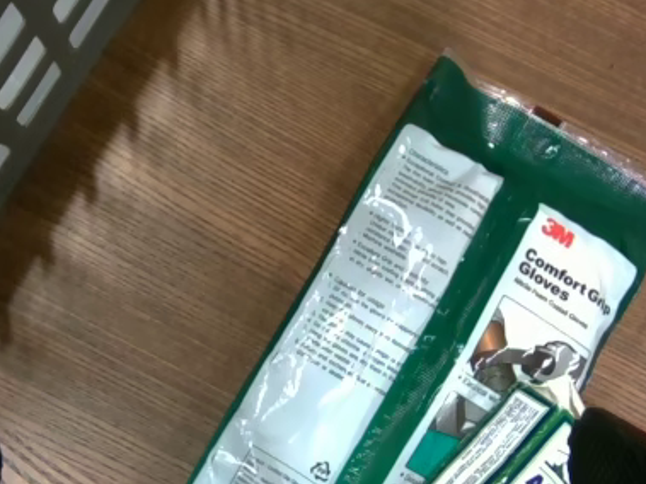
In camera coordinates, point column 626, row 246 has a depth of 0.267 metres.
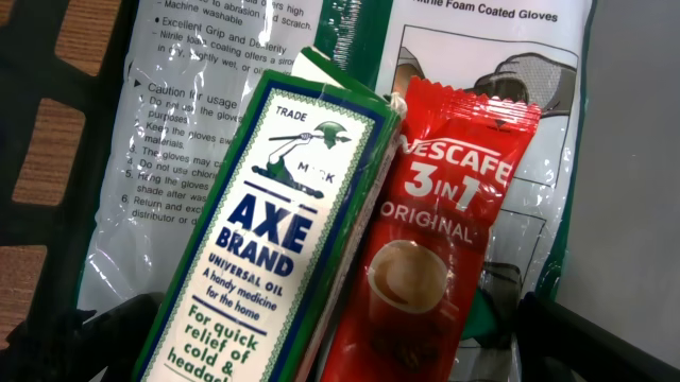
In camera coordinates, point column 148, row 271 has a depth of 0.094 metres.
